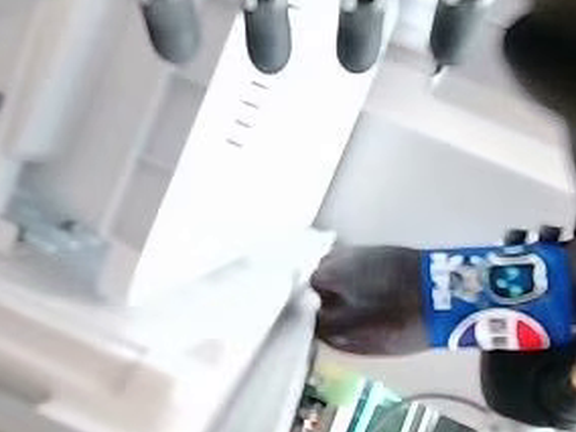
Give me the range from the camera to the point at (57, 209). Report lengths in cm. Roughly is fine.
~26 cm
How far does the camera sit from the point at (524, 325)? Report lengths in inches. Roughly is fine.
~13 in
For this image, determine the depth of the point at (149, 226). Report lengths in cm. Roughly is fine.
~25 cm
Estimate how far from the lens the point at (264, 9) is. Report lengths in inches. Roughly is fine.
~7 in
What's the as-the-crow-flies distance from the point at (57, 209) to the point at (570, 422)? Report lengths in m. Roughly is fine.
~0.28 m
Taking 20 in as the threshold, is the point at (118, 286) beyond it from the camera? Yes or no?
no
